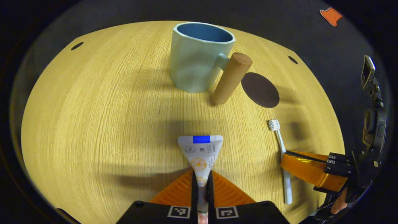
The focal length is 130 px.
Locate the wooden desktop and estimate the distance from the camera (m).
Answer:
[104, 112], 0.160 m

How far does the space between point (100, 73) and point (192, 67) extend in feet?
0.670

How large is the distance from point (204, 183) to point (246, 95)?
0.594 feet

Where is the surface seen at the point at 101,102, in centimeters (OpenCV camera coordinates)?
(-16.1, -2.0, 16.6)

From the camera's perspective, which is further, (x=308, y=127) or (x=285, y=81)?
(x=285, y=81)

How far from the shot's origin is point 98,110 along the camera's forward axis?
6.24 inches

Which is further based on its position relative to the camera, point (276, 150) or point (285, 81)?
point (285, 81)

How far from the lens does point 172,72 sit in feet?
0.610

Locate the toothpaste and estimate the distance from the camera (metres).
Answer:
[200, 152], 0.136 metres

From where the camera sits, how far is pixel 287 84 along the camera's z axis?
0.278m

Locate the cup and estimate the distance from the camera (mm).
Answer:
[195,62], 143 mm

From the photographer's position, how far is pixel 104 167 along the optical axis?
0.120 meters

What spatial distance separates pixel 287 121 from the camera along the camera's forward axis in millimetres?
212

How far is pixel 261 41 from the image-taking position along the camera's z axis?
15.68 inches

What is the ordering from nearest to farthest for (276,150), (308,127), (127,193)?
(127,193)
(276,150)
(308,127)

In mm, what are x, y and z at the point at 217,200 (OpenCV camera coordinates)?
(15, 81, 79)

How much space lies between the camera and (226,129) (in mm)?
179

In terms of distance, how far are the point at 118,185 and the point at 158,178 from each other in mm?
60

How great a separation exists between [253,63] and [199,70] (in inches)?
8.13

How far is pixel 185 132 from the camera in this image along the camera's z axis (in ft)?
0.546
